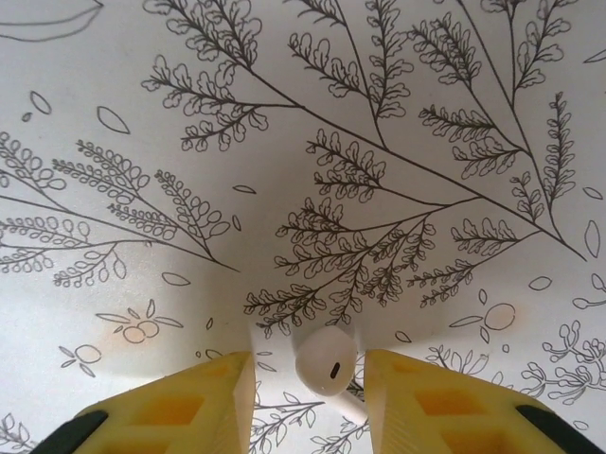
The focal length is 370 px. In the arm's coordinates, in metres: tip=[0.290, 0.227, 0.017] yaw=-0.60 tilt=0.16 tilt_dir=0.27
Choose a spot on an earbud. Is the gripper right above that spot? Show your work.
Earbud: at (325, 364)
Going straight down, the gripper lands at: (310, 367)
Offset right in the picture ≈ 0.003 m
Offset up in the picture ≈ 0.002 m
Picture right, in the arm's axes = (cos(yaw), sin(yaw)) = (cos(-0.60), sin(-0.60)) = (0.825, -0.565)
Picture up, in the arm's axes = (-sin(yaw), cos(yaw)) = (0.565, 0.825)
Move = offset right × picture right + offset up × picture up = 0.003 × (0.825, -0.565) + 0.002 × (0.565, 0.825) = (0.004, 0.000) m
Target = tip + move = (0.290, 0.227) + (0.004, 0.000) = (0.294, 0.227) m
Length of the move = √(0.004² + 0.000²) = 0.004 m
Lined up (within 0.02 m)? 0.004 < 0.02, so yes
